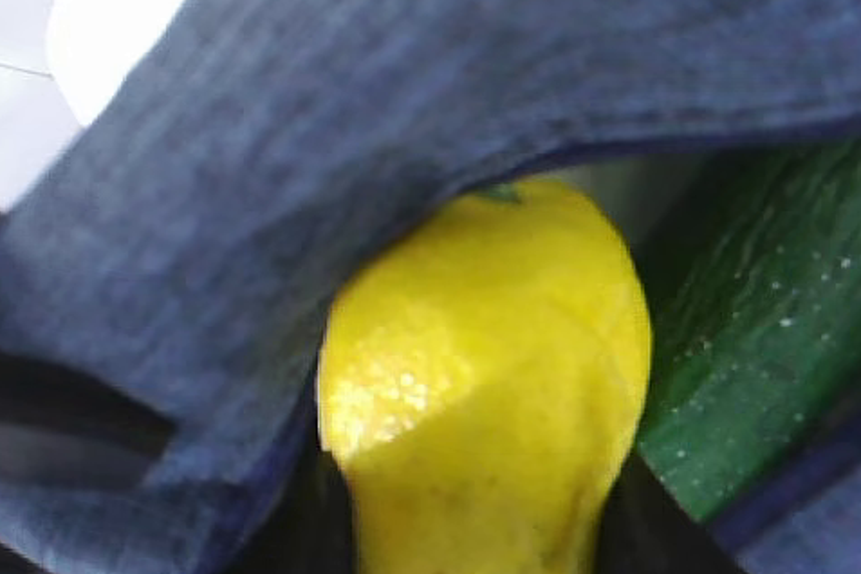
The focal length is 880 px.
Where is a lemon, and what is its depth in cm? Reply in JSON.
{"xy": [484, 412], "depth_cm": 10.9}
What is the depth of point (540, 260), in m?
0.11
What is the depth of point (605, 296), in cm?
11.1
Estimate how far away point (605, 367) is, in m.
0.11
